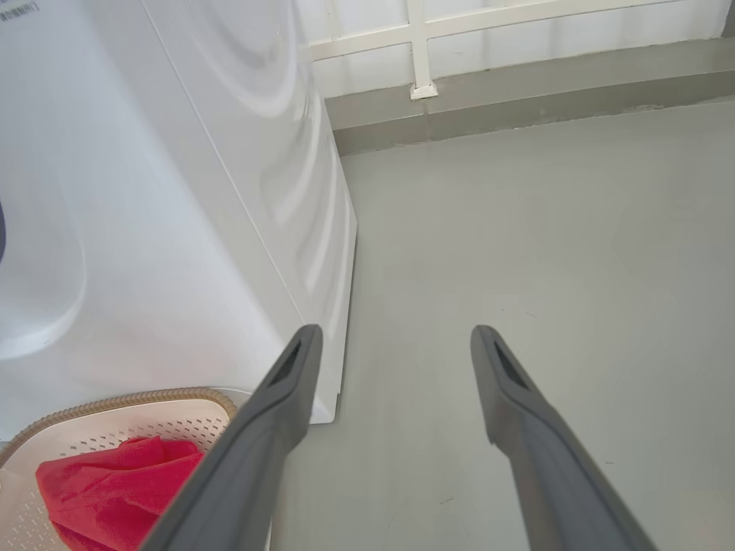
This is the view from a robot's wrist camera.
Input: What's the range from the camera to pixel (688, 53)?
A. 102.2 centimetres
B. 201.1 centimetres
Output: A.
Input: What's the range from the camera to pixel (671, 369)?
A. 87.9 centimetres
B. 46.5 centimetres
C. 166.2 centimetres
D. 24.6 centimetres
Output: B.
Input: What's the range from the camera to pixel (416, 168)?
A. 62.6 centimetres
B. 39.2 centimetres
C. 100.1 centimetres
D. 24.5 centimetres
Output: C.
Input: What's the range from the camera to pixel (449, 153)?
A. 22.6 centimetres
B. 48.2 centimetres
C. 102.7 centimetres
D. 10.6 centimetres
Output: C.
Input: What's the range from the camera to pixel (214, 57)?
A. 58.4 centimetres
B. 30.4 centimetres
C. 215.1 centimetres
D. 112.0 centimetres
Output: B.
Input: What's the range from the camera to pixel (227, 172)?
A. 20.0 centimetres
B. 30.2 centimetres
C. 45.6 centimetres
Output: B.
